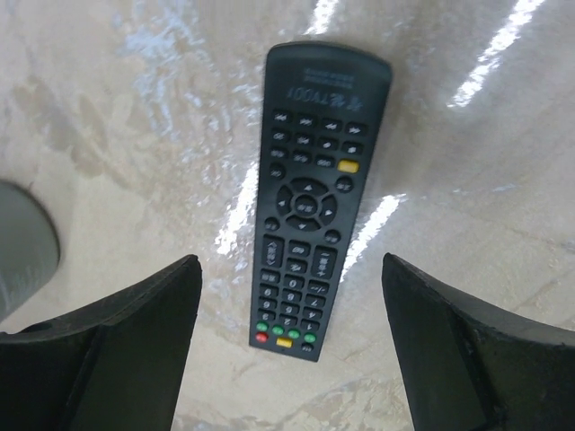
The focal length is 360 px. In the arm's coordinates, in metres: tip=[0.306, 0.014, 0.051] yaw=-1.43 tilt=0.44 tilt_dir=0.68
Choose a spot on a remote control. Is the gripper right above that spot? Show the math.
Remote control: pixel (326, 90)
Going straight down, the gripper lands at: (302, 237)
Error right in the picture ≈ 0.009 m
Error up in the picture ≈ 0.067 m
Picture right, in the arm's axes = (cos(yaw), sin(yaw)) = (cos(-1.43), sin(-1.43)) = (0.140, -0.990)
Picture up, in the arm's axes = (-sin(yaw), cos(yaw)) = (0.990, 0.140)
Move = error right * picture right + error up * picture up = 0.009 * (0.140, -0.990) + 0.067 * (0.990, 0.140) = (0.068, 0.000) m
Target = tip + move = (0.306, 0.014) + (0.068, 0.000) = (0.374, 0.014) m
Distance to move = sqrt(0.068^2 + 0.000^2) = 0.068 m
Lined up (within 0.02 m)? 0.068 >= 0.02, so no
